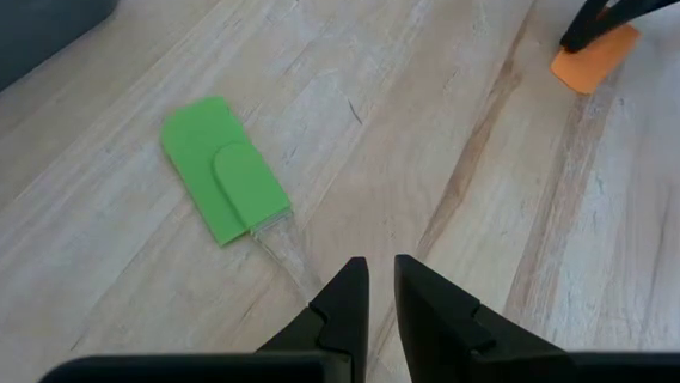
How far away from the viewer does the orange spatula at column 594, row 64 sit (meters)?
The depth is 0.232 meters.

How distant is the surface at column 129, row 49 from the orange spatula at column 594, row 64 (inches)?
That's roughly 9.9 inches.

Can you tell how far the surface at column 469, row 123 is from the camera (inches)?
About 7.7 inches from the camera.

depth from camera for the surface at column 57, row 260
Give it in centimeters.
I'd estimate 13.0 centimeters.

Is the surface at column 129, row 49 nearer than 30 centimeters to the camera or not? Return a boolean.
true

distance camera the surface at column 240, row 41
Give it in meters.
Looks like 0.180 meters.

